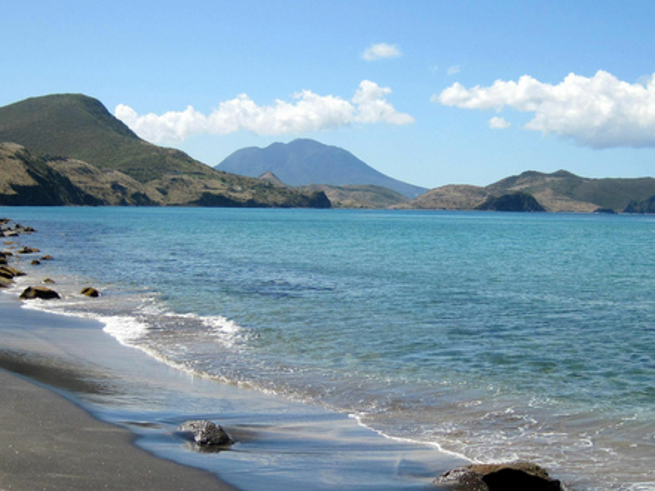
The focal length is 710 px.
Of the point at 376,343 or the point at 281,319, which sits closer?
the point at 376,343

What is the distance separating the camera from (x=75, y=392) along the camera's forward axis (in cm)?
1242

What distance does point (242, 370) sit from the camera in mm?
15501

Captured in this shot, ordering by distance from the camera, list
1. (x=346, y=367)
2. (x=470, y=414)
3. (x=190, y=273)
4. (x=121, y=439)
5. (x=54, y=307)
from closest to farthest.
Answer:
(x=121, y=439) → (x=470, y=414) → (x=346, y=367) → (x=54, y=307) → (x=190, y=273)

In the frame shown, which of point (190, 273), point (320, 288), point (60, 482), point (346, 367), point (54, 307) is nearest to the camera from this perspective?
point (60, 482)

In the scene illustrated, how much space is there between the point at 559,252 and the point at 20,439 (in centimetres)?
5566

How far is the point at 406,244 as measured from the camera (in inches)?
2772

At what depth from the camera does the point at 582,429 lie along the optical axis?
11.1 metres

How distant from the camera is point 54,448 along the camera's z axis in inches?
344

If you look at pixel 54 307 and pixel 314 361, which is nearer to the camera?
pixel 314 361

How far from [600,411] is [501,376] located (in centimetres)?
284

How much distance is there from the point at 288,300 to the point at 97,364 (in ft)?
40.3

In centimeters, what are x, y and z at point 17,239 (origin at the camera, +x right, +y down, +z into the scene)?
(-2651, -42, 6307)

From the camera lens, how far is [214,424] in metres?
10.1

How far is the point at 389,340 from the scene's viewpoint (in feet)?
61.7

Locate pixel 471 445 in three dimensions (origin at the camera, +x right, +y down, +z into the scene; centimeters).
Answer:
(217, 302, 1043)

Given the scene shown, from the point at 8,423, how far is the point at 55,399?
187cm

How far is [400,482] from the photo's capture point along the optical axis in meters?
8.57

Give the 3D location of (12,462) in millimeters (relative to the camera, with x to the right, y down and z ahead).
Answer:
(-3431, 2383, 7959)

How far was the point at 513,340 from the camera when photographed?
18630 millimetres

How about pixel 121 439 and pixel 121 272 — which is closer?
pixel 121 439

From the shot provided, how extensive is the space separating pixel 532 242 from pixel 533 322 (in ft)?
191

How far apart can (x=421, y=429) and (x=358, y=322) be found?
416 inches
